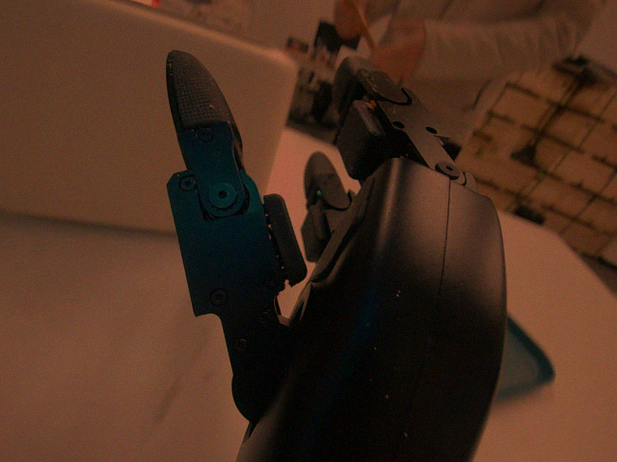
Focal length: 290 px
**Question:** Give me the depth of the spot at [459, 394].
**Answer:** 5.3 cm from the camera.

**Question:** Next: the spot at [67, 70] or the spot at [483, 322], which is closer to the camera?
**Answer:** The spot at [483, 322], by the look of it.

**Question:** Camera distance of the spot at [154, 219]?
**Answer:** 24.9 cm.

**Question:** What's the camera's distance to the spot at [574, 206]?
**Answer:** Around 237.2 cm.

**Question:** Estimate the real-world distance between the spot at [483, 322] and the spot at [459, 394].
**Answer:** Just about 1.5 cm.

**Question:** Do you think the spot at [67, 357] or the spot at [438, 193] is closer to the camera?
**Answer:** The spot at [438, 193] is nearer.

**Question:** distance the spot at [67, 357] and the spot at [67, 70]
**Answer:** 17.1 cm

